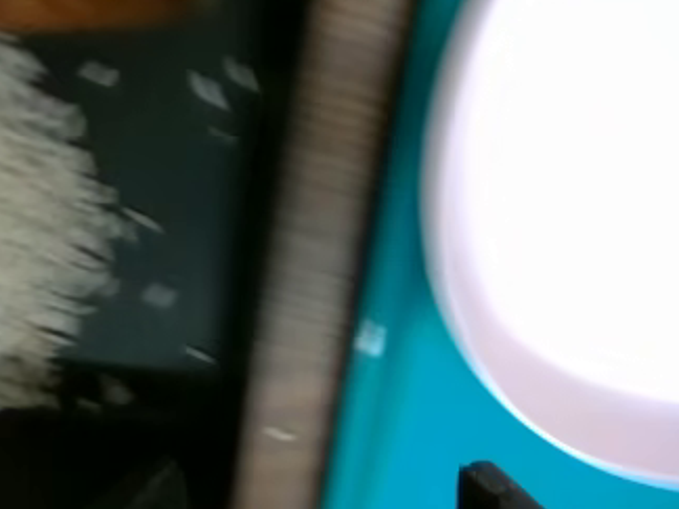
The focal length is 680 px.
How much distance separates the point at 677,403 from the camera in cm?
18.9

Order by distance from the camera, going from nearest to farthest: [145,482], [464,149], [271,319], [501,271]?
1. [145,482]
2. [464,149]
3. [501,271]
4. [271,319]

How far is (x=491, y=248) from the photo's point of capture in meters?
0.152

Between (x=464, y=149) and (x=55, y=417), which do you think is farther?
(x=55, y=417)

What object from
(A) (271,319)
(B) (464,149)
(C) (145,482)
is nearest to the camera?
(C) (145,482)

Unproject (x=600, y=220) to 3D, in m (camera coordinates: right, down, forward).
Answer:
(0.061, -0.008, 0.160)

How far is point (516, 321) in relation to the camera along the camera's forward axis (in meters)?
0.165

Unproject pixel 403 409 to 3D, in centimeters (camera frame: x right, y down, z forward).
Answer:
(1.8, 4.4, 19.3)

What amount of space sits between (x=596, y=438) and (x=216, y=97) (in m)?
0.127

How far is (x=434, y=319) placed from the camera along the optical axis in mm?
178

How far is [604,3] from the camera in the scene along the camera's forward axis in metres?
0.134

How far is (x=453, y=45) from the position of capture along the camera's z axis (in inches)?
5.08

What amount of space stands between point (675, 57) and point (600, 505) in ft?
0.471

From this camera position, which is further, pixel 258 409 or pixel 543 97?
pixel 258 409

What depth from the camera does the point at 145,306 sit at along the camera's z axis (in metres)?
0.173

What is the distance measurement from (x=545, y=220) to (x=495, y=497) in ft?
0.298

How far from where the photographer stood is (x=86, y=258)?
16.5cm

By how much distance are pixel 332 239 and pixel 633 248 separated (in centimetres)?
7.3

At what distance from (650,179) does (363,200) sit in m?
0.066

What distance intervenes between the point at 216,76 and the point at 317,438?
109mm

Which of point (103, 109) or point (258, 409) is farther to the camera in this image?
point (258, 409)

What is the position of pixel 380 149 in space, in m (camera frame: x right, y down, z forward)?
(0.009, -0.024, 0.157)

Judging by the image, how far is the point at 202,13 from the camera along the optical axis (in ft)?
0.456
